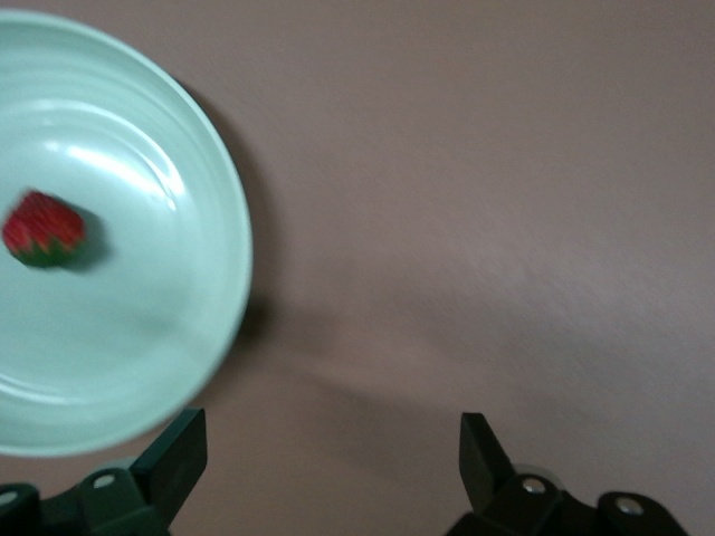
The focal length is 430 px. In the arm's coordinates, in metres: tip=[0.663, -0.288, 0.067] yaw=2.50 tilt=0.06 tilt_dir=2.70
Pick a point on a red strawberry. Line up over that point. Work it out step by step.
Red strawberry: pixel (43, 231)
Spot straight below the gripper: (334, 380)
Gap right in the image ≈ -0.128 m
Gap up in the image ≈ 0.080 m
Image right, in the arm's axes = (cos(yaw), sin(yaw)) = (cos(2.50), sin(2.50)) = (-0.801, 0.598)
Image up, in the arm's axes = (-sin(yaw), cos(yaw)) = (-0.598, -0.801)
Move = gap right × image right + gap up × image up = -0.128 × (-0.801, 0.598) + 0.080 × (-0.598, -0.801) = (0.055, -0.141) m
New position = tip + move = (0.663, -0.288) + (0.055, -0.141) = (0.718, -0.429) m
Distance to move = √(0.055² + (-0.141)²) = 0.151 m
Lined up before moving (within 0.02 m)? 0.151 ≥ 0.02, so no
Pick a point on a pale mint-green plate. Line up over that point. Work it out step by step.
Pale mint-green plate: pixel (113, 337)
Spot straight below the gripper: (334, 380)
Gap right in the image ≈ -0.111 m
Gap up in the image ≈ 0.027 m
Image right, in the arm's axes = (cos(yaw), sin(yaw)) = (cos(2.50), sin(2.50)) = (-0.801, 0.598)
Image up, in the arm's axes = (-sin(yaw), cos(yaw)) = (-0.598, -0.801)
Move = gap right × image right + gap up × image up = -0.111 × (-0.801, 0.598) + 0.027 × (-0.598, -0.801) = (0.073, -0.088) m
New position = tip + move = (0.663, -0.288) + (0.073, -0.088) = (0.736, -0.376) m
Distance to move = √(0.073² + (-0.088)²) = 0.114 m
Lined up before moving (within 0.02 m)? 0.114 ≥ 0.02, so no
